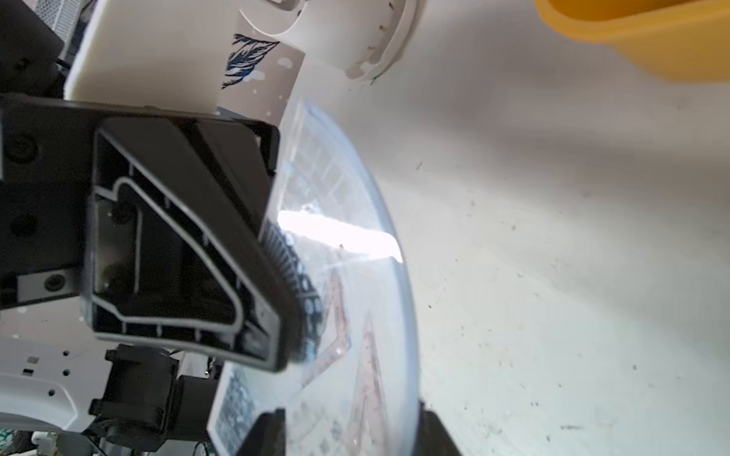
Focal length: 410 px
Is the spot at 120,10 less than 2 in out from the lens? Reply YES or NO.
NO

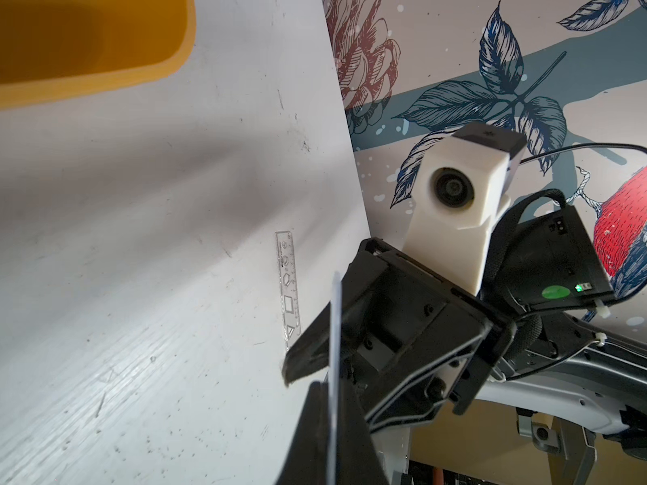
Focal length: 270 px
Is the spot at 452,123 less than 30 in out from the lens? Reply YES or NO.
YES

